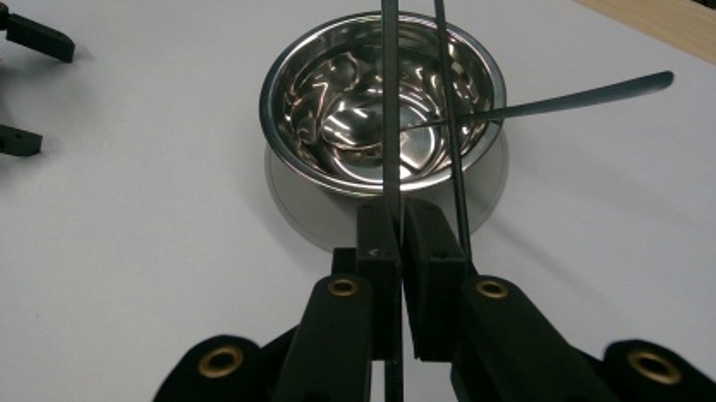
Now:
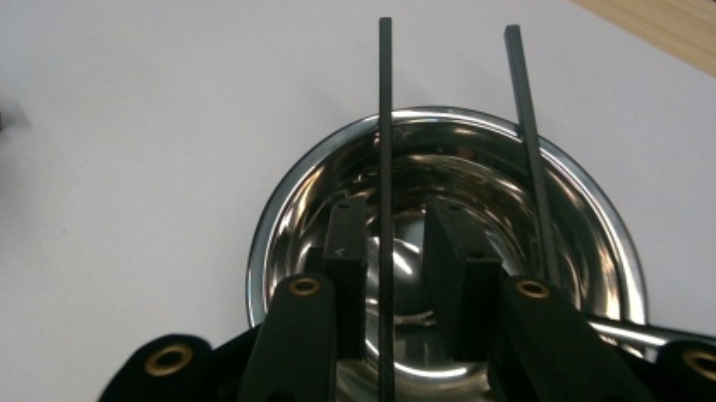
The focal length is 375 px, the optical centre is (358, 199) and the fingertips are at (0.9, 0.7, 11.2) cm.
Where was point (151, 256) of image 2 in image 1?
[188, 135]
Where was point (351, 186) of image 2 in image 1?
[325, 68]
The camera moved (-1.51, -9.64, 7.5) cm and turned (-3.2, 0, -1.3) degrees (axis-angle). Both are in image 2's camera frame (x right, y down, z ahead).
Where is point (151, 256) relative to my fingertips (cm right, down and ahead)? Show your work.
Match in image 1: (188, 135)
Lens distortion: small
With the camera's turn undone = (188, 135) rotated by (3.2, 0, 1.3) degrees = (188, 109)
Shift in y = 109 - 256 = -147 px
Pixels from centre = 109 - 199 = -90 px
Depth = (focal length × move down - pixels from centre × move ahead) / shift = (375 × (-9.64) - (-90) × 7.5) / (-147) = (-3615 - (-675)) / (-147) = -2940 / (-147) = 20.0 cm
Right of the camera = (x - centre x) × depth / focal length = (151 - 358) × 20.0 / 375 = -11.0 cm
Down from the camera = (y - centre y) × depth / focal length = (256 - 199) × 20.0 / 375 = 3.0 cm
From the fingertips = (right, down, depth) - fingertips = (-11.0, 3.0, 20.0) - (0.9, 0.7, 11.2) = (-11.9, 2.3, 8.8) cm
Between the fingers? no
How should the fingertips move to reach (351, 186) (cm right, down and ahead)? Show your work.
Match in image 1: (325, 68)
Lens distortion: small
With the camera's turn undone = (325, 68) rotated by (3.2, 0, 1.3) degrees = (328, 43)
Shift in y = 43 - 186 = -143 px
Pixels from centre = 43 - 199 = -156 px
Depth = (focal length × move down - pixels from centre × move ahead) / shift = (375 × (-9.64) - (-156) × 7.5) / (-143) = (-3615 - (-1170)) / (-143) = -2445 / (-143) = 17.1 cm
Right of the camera = (x - centre x) × depth / focal length = (351 - 358) × 17.1 / 375 = -0.3 cm
Down from the camera = (y - centre y) × depth / focal length = (186 - 199) × 17.1 / 375 = -0.6 cm
From the fingertips = (right, down, depth) - fingertips = (-0.3, -0.6, 17.1) - (0.9, 0.7, 11.2) = (-1.2, -1.3, 5.9) cm
Between the fingers? no
